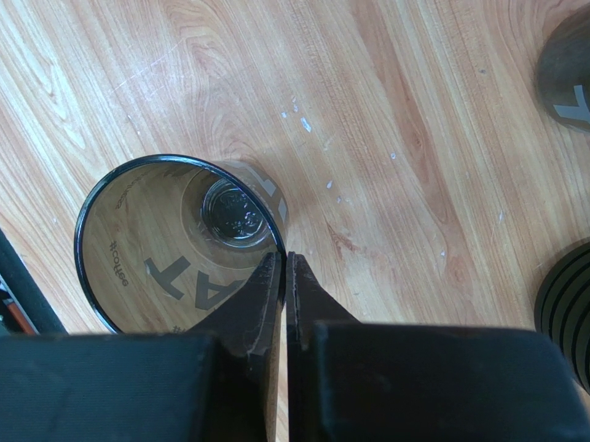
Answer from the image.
point <274, 140> depth ... 23 cm
distance from camera to point <269, 45> ... 22 cm
range to point <515, 94> ... 22 cm
point <299, 89> depth ... 23 cm
depth to point <149, 267> ... 19 cm
dist point <149, 267> to point <274, 140> ... 10 cm
distance from camera to point <538, 234> ... 24 cm
